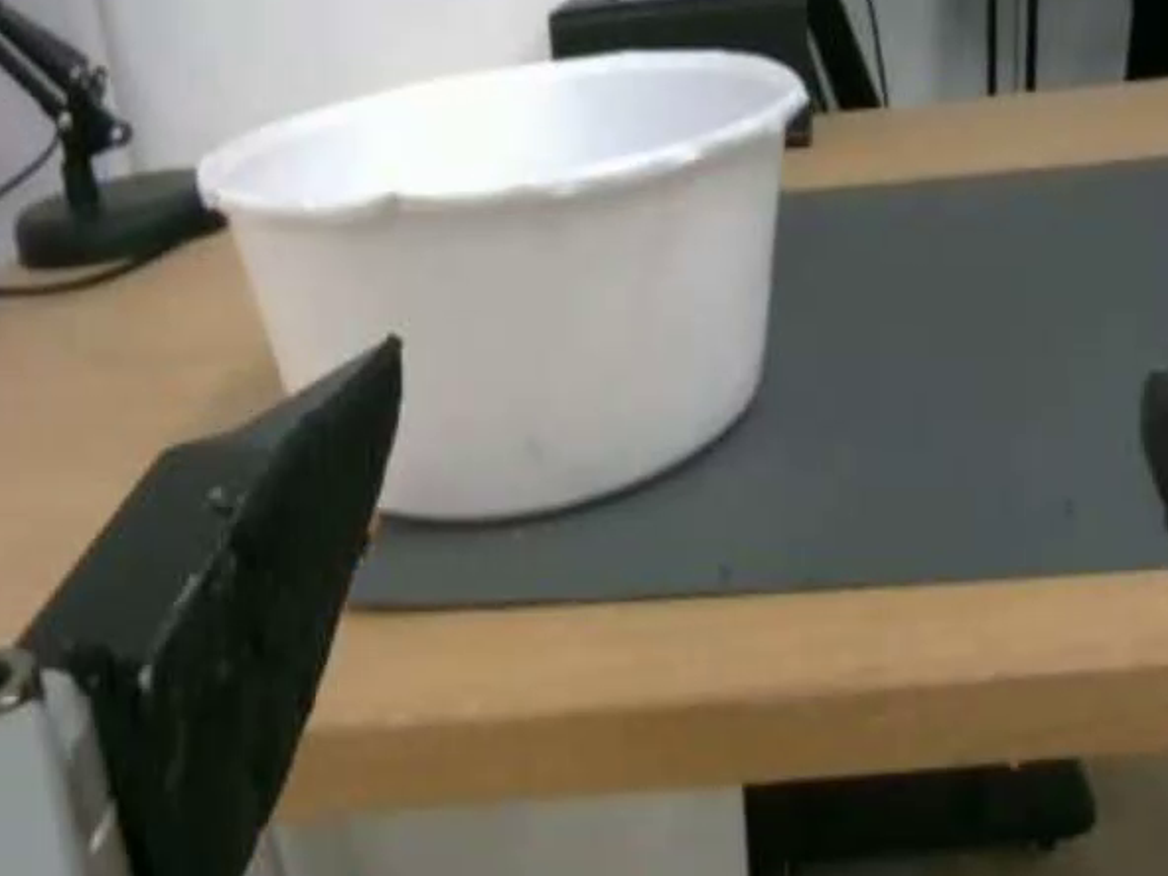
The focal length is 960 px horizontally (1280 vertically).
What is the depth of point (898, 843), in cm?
124.6
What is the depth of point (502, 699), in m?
0.274
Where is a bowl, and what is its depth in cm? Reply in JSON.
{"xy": [517, 267], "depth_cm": 29.5}
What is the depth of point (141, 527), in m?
0.090
